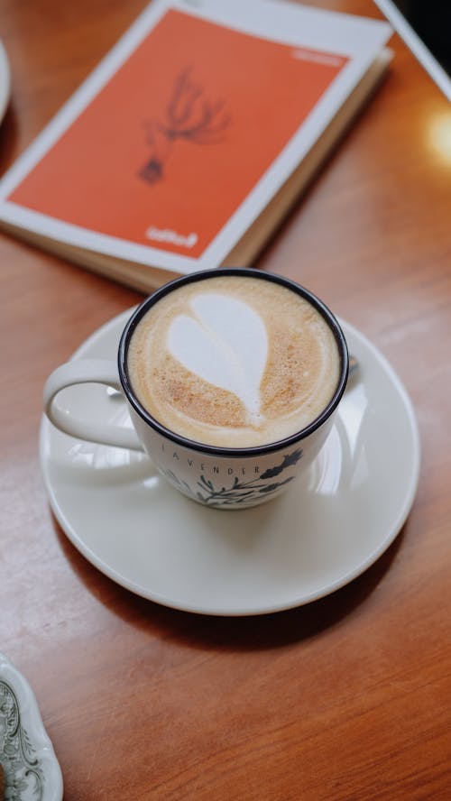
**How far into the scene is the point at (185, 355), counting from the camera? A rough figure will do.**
Roughly 0.44m.

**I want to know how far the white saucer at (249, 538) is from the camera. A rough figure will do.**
Roughly 0.46m.

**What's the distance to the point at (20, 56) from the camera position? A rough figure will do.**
Roughly 0.64m.

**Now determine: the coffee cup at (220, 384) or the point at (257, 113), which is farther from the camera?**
The point at (257, 113).

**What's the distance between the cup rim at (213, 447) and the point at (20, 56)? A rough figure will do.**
Roughly 0.33m.

